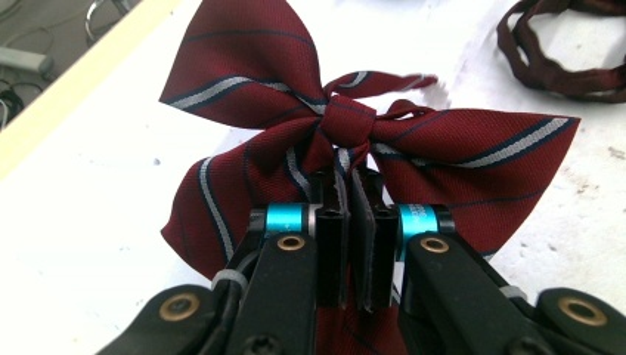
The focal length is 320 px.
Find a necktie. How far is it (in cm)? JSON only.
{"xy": [470, 160], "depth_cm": 8.2}
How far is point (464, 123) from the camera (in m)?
0.081
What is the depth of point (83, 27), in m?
1.292
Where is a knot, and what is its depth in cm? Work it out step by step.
Position in the image: (349, 120)
Edges: (325, 114), (370, 133)
Apparent size = sqrt((370 - 325)^2 + (133 - 114)^2) = 49 px
Physical size: about 1.3 cm
Depth = focal length * physical size / apparent size = 320 * 1.3 / 49 = 8.5 cm
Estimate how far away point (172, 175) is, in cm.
21.2
